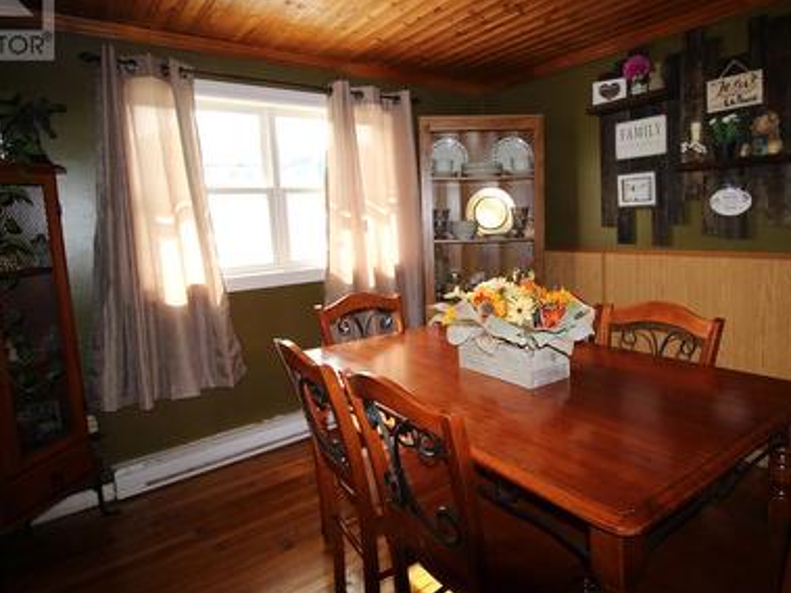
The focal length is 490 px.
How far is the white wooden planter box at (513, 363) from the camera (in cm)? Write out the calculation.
Edges: (458, 356), (569, 373)
Real size ≈ 34.8 cm
Size in pixels = √((569 - 458)² + (373 - 356)²) = 112 px
Distance = focal length · real size / size in pixels = 490 · 34.8 / 112 = 152.2 cm
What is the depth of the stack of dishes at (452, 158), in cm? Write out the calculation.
Edges: (449, 134), (449, 175)
Real size ≈ 28.4 cm
Size in pixels = 175 - 134 = 41 px
Distance = focal length · real size / size in pixels = 490 · 28.4 / 41 = 339.4 cm
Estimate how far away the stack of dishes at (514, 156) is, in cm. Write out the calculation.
Edges: (490, 154), (533, 154)
Real size ≈ 29.9 cm
Size in pixels = 533 - 490 = 43 px
Distance = focal length · real size / size in pixels = 490 · 29.9 / 43 = 340.7 cm
